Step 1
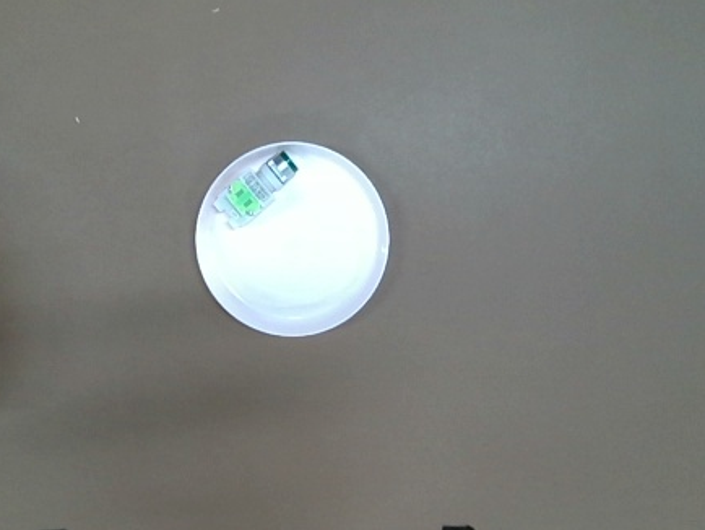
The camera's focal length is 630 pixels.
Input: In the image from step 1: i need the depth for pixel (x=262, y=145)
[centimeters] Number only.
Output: 60.8
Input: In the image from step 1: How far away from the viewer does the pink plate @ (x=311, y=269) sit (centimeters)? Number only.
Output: 61.8
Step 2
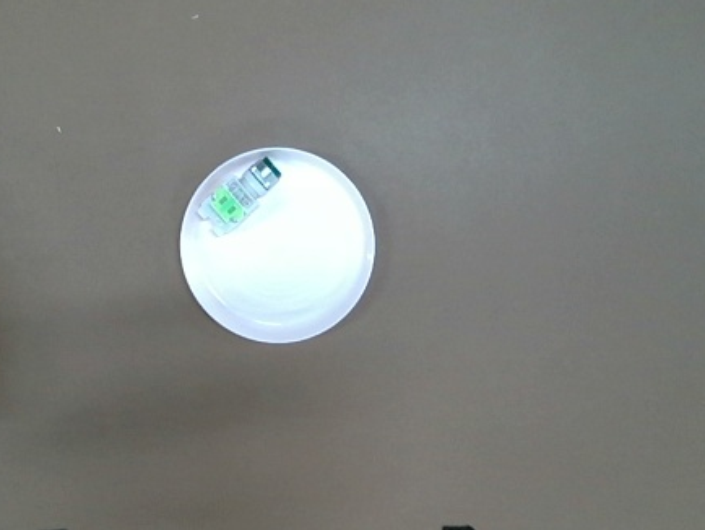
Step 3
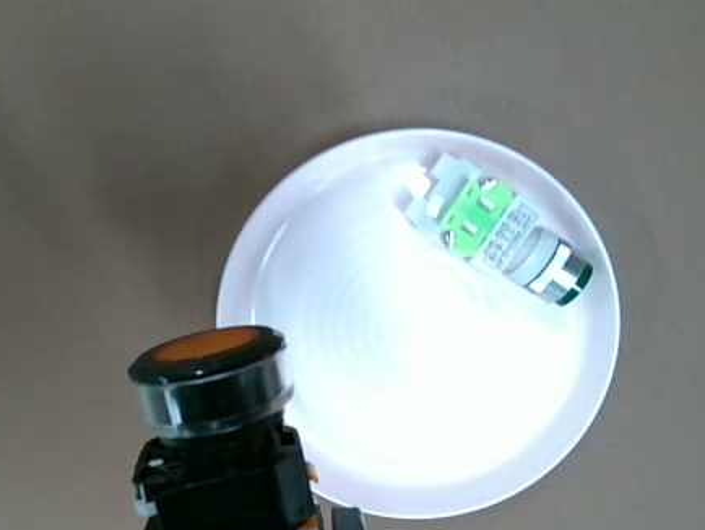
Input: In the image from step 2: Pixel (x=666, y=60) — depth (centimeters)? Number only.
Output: 61.8
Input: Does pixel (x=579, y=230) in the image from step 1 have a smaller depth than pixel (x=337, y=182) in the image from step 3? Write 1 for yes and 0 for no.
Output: 0
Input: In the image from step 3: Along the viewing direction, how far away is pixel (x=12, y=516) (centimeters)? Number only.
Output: 32.6
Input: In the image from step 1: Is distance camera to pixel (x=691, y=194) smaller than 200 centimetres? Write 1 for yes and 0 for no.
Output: 1
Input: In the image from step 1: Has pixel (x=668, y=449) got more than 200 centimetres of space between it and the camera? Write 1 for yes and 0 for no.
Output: 0
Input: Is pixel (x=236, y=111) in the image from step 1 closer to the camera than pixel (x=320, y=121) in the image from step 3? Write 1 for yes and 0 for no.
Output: 0
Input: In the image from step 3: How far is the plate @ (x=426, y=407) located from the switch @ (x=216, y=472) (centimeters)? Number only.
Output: 20.0
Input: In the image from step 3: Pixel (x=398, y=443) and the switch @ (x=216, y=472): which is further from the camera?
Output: pixel (x=398, y=443)
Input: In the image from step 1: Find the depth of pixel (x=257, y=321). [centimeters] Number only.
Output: 61.3
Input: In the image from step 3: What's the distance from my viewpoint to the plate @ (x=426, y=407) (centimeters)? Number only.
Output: 31.2
